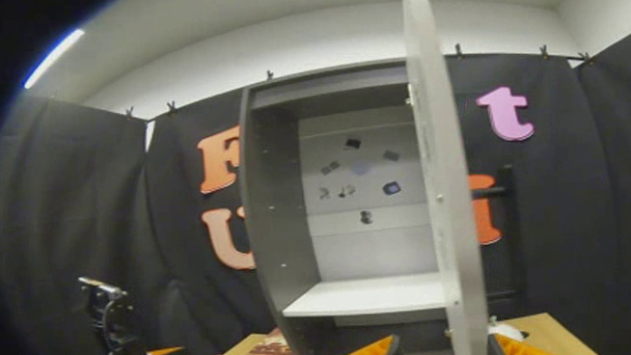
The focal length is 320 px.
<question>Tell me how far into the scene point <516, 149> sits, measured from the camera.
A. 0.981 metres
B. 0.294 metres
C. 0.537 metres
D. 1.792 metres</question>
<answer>A. 0.981 metres</answer>
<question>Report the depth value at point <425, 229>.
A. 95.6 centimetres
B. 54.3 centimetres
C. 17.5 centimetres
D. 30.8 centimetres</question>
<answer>A. 95.6 centimetres</answer>
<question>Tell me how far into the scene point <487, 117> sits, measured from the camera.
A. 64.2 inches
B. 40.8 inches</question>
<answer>B. 40.8 inches</answer>
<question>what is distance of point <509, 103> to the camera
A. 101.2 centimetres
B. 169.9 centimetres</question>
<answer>A. 101.2 centimetres</answer>
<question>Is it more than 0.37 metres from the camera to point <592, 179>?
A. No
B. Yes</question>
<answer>B. Yes</answer>
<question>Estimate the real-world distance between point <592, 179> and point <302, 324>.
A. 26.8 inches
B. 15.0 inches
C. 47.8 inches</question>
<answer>C. 47.8 inches</answer>
